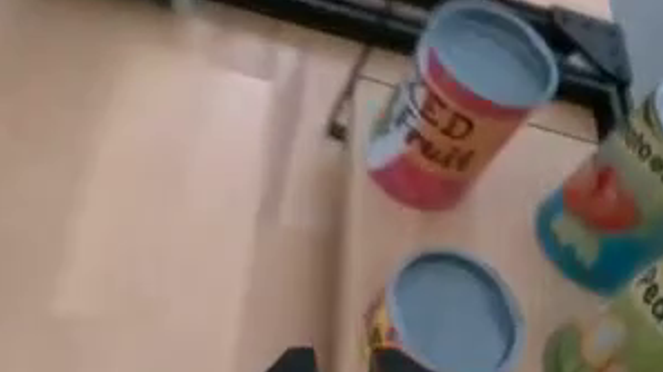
object width the red-labelled can (centimetres):
5
distance from camera to the red-labelled can (centimetres):
32
max dimension of the red-labelled can (centimetres):
10
